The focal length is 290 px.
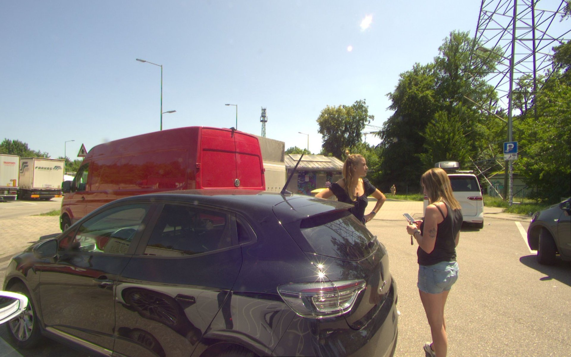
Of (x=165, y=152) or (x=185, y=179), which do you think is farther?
(x=165, y=152)

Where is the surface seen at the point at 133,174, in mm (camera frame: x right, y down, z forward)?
(-3135, -184, 6016)

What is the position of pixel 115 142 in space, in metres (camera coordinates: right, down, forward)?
(-3.93, -0.92, 6.74)

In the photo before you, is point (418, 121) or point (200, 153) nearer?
point (200, 153)

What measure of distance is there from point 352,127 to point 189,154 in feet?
201

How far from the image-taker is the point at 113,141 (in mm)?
6813

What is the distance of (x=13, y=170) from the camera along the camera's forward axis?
992 inches

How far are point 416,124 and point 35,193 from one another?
5196 centimetres

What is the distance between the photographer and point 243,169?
5.68 m

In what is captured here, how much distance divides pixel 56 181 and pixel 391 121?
4913cm

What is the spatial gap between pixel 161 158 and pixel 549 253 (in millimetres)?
7246

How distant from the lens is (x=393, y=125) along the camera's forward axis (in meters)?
52.9

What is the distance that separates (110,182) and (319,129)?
60.7m

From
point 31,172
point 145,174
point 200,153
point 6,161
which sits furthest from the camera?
point 31,172

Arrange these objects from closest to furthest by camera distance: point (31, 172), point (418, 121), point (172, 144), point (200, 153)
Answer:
1. point (200, 153)
2. point (172, 144)
3. point (31, 172)
4. point (418, 121)

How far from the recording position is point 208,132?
16.8 feet

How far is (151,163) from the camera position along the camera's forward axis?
562cm

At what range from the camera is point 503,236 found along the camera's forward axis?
28.2 feet

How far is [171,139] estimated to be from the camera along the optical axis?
211 inches

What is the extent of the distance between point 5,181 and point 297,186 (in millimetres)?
25387

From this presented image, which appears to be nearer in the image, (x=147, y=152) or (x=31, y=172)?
(x=147, y=152)

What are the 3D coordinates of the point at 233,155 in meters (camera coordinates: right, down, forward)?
(-0.99, -0.52, 5.52)

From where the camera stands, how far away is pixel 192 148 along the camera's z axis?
4978 millimetres
